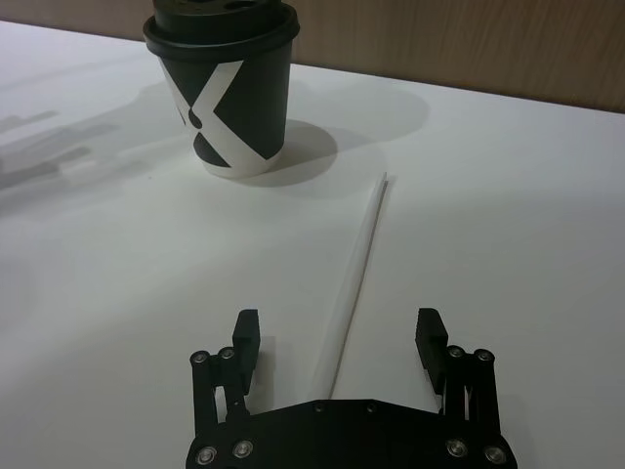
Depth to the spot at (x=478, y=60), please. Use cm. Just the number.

35.8

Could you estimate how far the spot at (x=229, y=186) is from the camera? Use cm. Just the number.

26.9

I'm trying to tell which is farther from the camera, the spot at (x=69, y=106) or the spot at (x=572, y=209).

spot at (x=69, y=106)

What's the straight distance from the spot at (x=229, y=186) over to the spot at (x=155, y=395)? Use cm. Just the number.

14.7

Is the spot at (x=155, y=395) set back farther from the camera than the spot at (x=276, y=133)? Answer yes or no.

no

